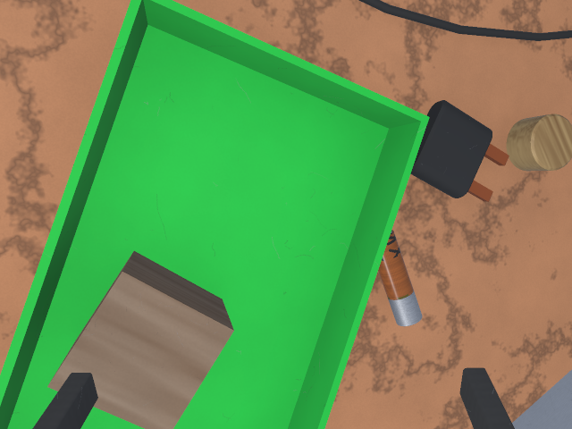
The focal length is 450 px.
From the camera, how far is the battery @ [399, 285]?
A: 37 cm B: 23 cm
Answer:
B
Need depth of the cylinder @ [541, 143] from the camera.
A: 15 cm B: 36 cm C: 23 cm D: 54 cm
Answer:
C
Which is the more faraway one, the charger @ [455, 152] or the block @ [148, 344]?
A: the charger B: the block
Answer:
A
Camera distance of the spot at pixel [485, 324]?
A: 7 cm B: 26 cm C: 13 cm
Answer:
B
what is distance between the cylinder @ [541, 143] and the tray @ [222, 213]
A: 8 cm B: 2 cm C: 4 cm D: 17 cm
Answer:
D
Straight-line distance, the spot at pixel [485, 324] to the battery @ [399, 285]?
A: 4 cm B: 7 cm C: 12 cm D: 3 cm
Answer:
B
Distance of the spot at pixel [327, 309] from the lens?
A: 38 cm B: 23 cm
Answer:
B
What is the distance between the camera and the tray @ [222, 213]?
A: 11 cm B: 6 cm C: 22 cm D: 43 cm
Answer:
C
